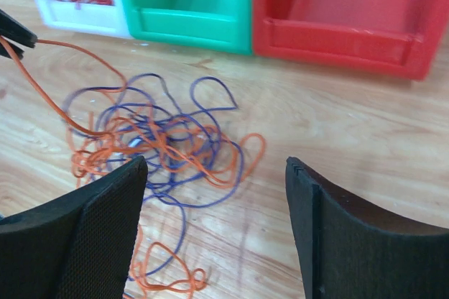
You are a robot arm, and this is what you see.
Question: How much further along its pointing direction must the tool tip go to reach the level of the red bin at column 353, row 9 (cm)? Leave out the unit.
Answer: 15.5

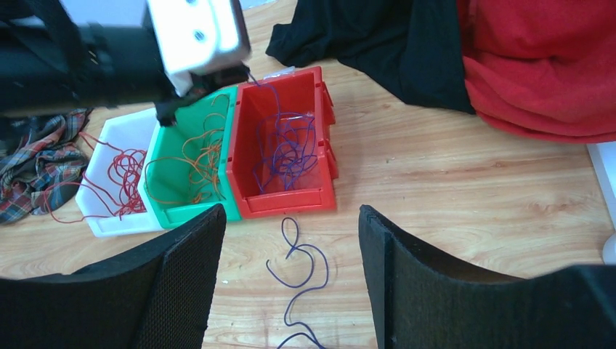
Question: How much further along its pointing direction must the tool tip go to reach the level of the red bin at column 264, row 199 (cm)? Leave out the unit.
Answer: 13.6

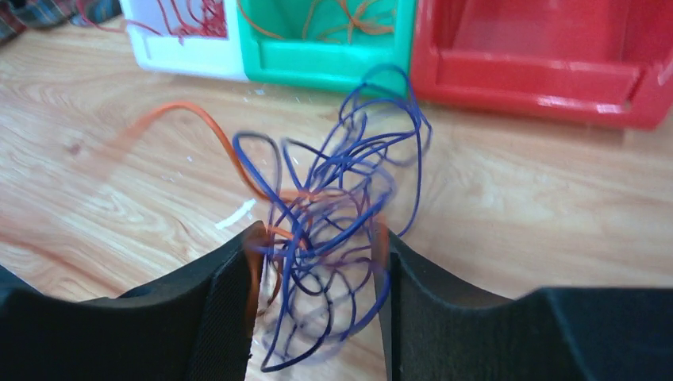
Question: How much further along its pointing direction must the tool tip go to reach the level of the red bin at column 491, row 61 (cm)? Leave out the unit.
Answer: 8.3

